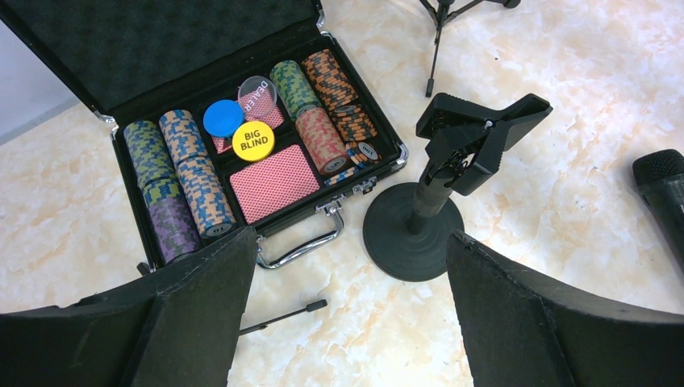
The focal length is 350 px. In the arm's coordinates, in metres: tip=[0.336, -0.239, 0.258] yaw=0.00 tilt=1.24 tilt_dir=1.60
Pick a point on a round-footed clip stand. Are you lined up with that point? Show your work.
Round-footed clip stand: pixel (406, 253)
Where the gripper would land if lowered vertically: (365, 294)
Error right in the picture ≈ 0.045 m
Error up in the picture ≈ 0.039 m
Picture right, in the arm's axes = (cos(yaw), sin(yaw)) = (cos(0.00), sin(0.00)) = (1.000, 0.000)
Picture up, in the arm's axes = (-sin(yaw), cos(yaw)) = (0.000, 1.000)
Move = error right × picture right + error up × picture up = 0.045 × (1.000, 0.000) + 0.039 × (0.000, 1.000) = (0.045, 0.039) m
Goal = tip + move = (0.336, -0.239) + (0.045, 0.039) = (0.381, -0.200) m
Length of the move = √(0.045² + 0.039²) = 0.060 m
Lined up (within 0.02 m)? 0.060 ≥ 0.02, so no
